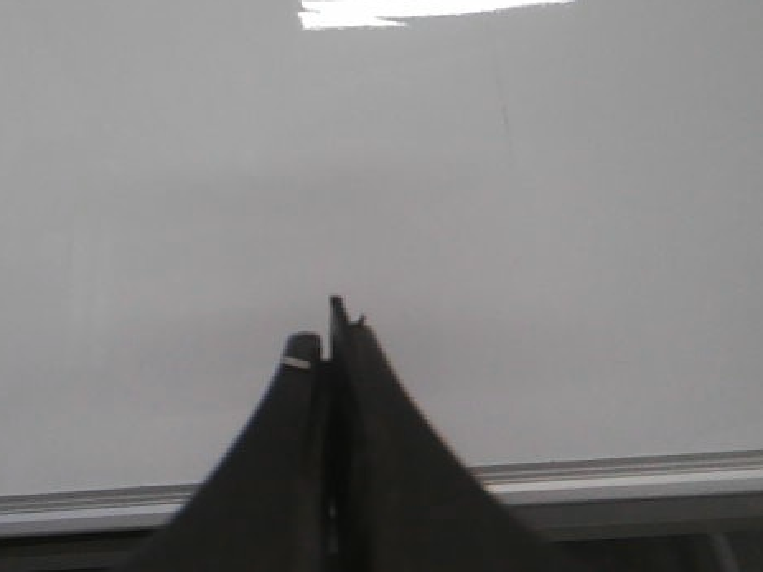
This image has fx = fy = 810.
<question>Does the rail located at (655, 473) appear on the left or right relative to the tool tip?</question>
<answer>Should be right.</answer>
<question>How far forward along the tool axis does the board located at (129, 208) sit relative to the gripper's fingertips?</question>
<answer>Around 22.6 centimetres to go.</answer>
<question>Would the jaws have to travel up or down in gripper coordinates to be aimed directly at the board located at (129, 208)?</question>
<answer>Shift down.</answer>
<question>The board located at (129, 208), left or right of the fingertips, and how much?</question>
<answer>About 8.7 centimetres left, I think.</answer>
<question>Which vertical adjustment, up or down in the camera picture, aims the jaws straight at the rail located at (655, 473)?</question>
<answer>The answer is down.</answer>
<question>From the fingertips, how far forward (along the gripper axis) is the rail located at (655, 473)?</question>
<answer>Looks like 19.2 centimetres.</answer>
